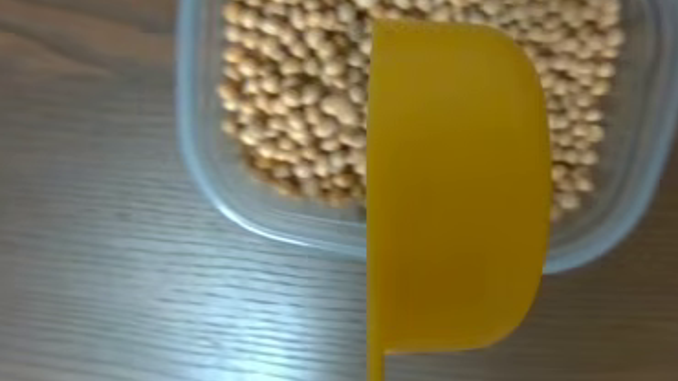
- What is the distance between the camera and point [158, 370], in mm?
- 314 mm.
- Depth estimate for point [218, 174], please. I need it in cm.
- 20.7 cm.
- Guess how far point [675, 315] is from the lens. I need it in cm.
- 28.3 cm.
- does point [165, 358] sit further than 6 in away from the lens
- Yes.
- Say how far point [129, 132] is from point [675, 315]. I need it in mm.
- 277 mm.
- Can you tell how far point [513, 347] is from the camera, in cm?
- 29.5 cm.
